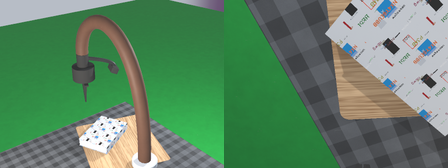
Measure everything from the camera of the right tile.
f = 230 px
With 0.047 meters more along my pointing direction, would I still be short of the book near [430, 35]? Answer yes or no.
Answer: yes
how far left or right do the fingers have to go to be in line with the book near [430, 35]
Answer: Should be 6.5 centimeters to the right.
